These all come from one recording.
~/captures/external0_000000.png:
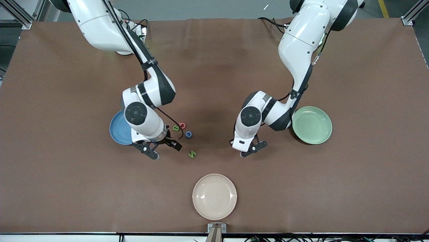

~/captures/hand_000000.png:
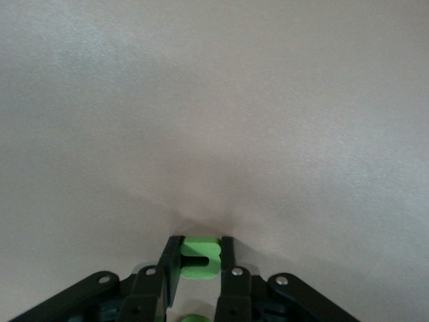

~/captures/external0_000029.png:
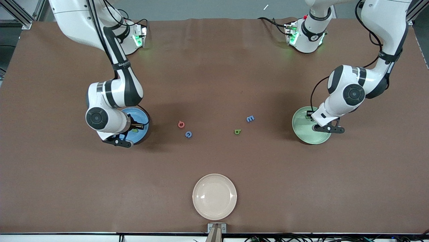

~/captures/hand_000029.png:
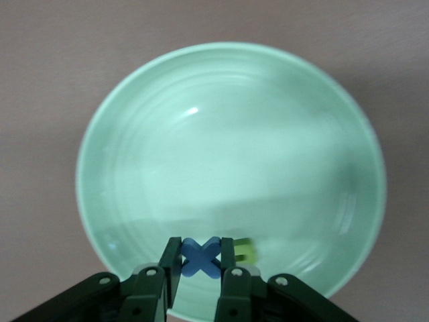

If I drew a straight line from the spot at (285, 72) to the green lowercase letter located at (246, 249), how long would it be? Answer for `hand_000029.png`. 126 millimetres
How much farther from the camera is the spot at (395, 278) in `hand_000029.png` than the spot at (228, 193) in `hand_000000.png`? 55 millimetres
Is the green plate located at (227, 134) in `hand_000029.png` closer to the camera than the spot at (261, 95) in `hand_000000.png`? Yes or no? No
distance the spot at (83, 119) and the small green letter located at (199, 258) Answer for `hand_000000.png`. 103 millimetres
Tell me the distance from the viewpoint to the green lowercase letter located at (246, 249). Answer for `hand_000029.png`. 193 millimetres
